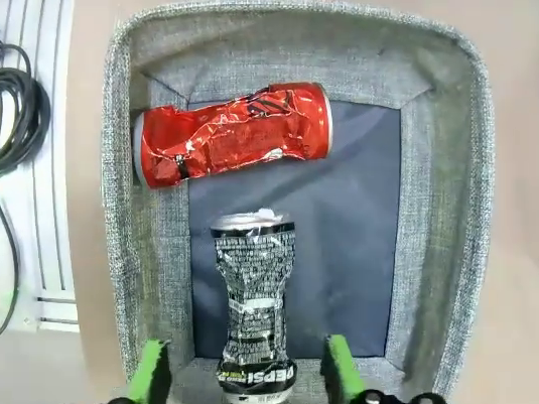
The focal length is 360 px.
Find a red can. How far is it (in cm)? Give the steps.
Position in the image: (234, 134)
Opposite edges: (228, 101), (240, 167)
Size in pixels = sqrt((240 - 228)^2 + (167 - 101)^2) = 67 px
Actual size: about 4.3 cm
Distance = focal length * actual size / size in pixels = 360 * 4.3 / 67 = 23.1 cm
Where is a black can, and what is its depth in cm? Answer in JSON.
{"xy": [254, 303], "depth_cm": 23.0}
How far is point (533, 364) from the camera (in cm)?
29.3
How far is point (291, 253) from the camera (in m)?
0.23
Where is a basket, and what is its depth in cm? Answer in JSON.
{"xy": [143, 202], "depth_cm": 24.6}
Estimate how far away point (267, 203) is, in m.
0.27
